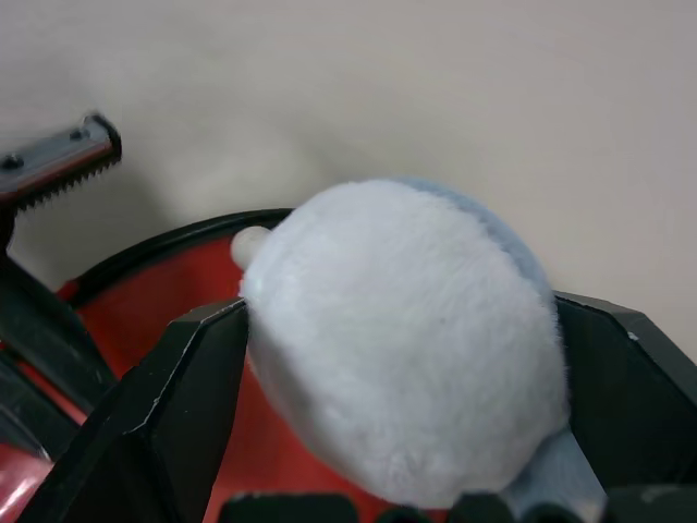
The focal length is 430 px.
* **the white plush ball at (405, 351) depth (from camera):** 7.7 cm.
* **width across the white plush ball at (405, 351):** 7.0 cm.
